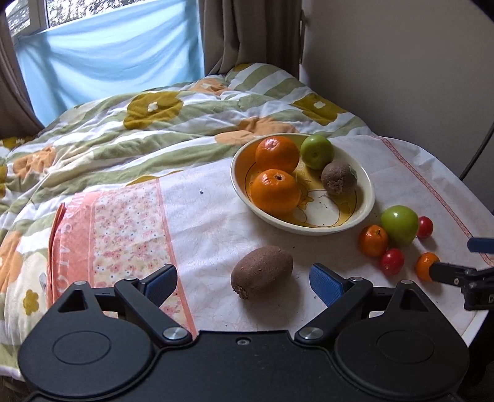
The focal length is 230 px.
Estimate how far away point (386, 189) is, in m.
0.326
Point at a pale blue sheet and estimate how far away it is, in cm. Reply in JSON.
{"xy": [108, 53], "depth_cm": 92.9}
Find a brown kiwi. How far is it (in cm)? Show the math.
Pixel: (261, 272)
Edges: (235, 291), (286, 251)
Apparent size = √((286 - 235)² + (291 - 251)²) = 65 px
Actual size ≈ 6.2 cm
Depth = focal length × actual size / apparent size = 230 × 6.2 / 65 = 21.9 cm
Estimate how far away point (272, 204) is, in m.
0.257
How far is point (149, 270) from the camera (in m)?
0.238
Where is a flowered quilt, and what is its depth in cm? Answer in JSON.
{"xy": [123, 130], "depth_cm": 76.5}
